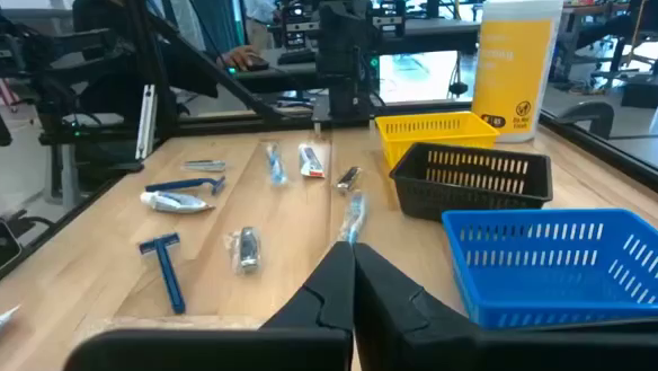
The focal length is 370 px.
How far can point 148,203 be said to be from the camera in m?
0.473

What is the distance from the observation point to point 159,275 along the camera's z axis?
35.0 cm

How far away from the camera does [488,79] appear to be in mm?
586

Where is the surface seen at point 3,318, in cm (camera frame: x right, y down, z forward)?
(-27.2, 11.1, 29.4)

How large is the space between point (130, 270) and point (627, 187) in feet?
1.905

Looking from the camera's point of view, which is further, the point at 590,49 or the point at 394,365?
the point at 590,49

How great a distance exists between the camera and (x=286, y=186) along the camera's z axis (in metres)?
0.507

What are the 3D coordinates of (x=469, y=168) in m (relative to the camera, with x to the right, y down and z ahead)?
(0.179, -0.021, 0.472)

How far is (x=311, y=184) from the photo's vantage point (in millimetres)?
510

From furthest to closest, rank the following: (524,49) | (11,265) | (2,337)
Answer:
(524,49) > (11,265) > (2,337)

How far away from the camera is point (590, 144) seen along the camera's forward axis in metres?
0.553

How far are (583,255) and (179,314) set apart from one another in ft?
1.148

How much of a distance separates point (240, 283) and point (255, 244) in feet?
0.174

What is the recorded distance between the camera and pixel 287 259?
362 millimetres

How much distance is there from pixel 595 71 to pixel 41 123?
4.929m

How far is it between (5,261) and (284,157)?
377 mm

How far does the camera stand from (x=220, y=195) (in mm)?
494

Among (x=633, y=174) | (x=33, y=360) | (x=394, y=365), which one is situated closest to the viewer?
(x=394, y=365)

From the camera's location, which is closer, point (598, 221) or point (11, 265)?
point (598, 221)

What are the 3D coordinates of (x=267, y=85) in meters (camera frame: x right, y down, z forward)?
(-0.171, -0.277, 1.014)

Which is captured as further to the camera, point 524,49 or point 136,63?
point 136,63

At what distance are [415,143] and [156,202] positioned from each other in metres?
0.341

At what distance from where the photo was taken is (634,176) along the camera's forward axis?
467mm
